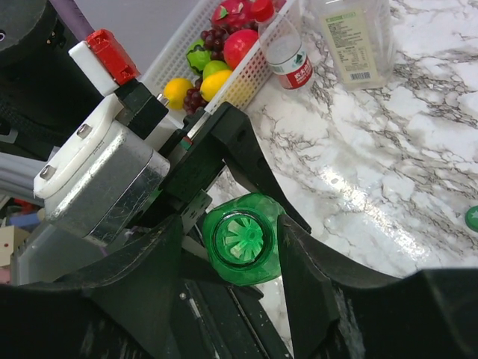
Which of the small green bottle near (240, 229) or the cap near (263, 10) could a straight wire from the camera reach only using the longer length?

the cap

Someone says the small green bottle near (240, 229) is nearer to the camera than the cap near (263, 10). Are they right?

yes

